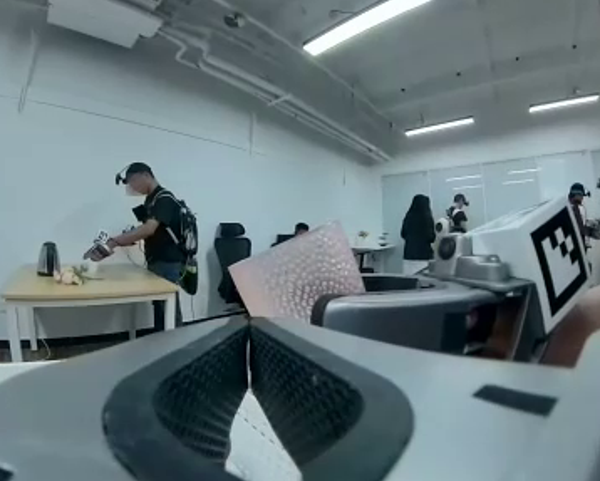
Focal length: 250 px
Depth to point [49, 344], please. Use meters.

~1.5 metres.

Depth check: which is nearer the camera, point [325, 206] or point [394, 250]?

Point [325, 206].

Which is further into the scene, point [52, 155] or point [166, 106]?

Point [166, 106].

What's the distance to point [160, 37] from the camera position? Use meters.

~1.9 metres.

What is the distance between the camera and point [36, 34]? Use meters.

~1.0 metres.

Checking: how far is point [36, 34] from point [325, 206]? Use meters.

~4.6 metres.

